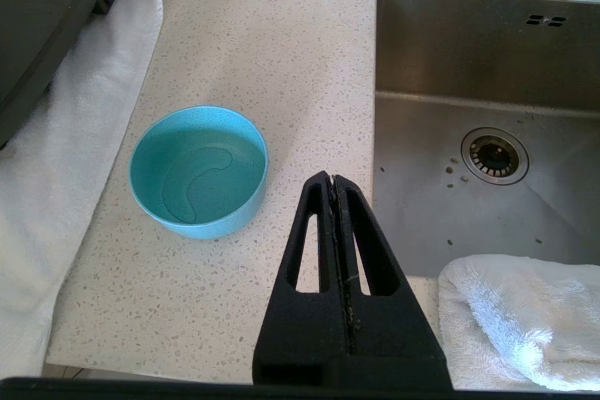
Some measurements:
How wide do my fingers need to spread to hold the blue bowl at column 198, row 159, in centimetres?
My estimate is 11.4 centimetres.

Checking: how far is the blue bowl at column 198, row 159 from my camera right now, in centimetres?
It's 34.0 centimetres away.

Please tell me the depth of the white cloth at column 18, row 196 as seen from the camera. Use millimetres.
Its depth is about 330 millimetres.

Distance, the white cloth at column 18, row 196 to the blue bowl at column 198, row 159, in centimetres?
Best guess: 16.9 centimetres.

